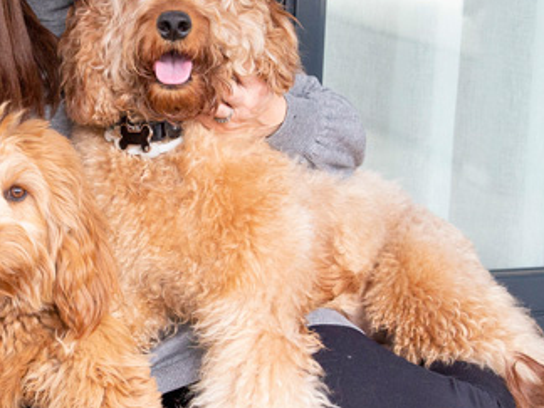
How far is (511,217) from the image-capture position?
9.82ft

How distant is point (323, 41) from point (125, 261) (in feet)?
4.07

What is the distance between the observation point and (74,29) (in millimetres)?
1555

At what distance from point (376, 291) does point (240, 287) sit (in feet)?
1.24

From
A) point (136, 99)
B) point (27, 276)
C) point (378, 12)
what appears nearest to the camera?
point (27, 276)

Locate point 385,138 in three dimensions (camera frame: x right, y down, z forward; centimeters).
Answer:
(30, -18, 284)

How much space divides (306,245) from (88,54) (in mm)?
442

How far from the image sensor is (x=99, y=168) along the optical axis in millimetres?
1581

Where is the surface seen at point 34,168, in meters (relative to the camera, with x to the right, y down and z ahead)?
(-0.30, -0.04, 1.29)

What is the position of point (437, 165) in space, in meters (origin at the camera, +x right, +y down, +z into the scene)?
(0.44, -0.11, 2.91)

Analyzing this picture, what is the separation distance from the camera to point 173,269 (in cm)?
153

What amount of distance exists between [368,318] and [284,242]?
33 centimetres

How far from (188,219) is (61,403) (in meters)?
0.33

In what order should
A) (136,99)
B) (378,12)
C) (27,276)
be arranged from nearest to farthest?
(27,276) → (136,99) → (378,12)

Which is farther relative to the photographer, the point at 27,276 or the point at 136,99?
the point at 136,99

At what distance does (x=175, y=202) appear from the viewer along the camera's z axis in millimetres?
1544

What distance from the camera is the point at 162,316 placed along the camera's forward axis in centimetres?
159

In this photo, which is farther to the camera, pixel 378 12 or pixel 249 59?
pixel 378 12

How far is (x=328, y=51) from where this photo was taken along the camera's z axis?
2722mm

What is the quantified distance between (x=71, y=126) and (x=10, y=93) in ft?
0.47

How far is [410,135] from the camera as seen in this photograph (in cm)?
286

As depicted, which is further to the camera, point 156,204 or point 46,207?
point 156,204

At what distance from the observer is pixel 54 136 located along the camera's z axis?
1.37 meters
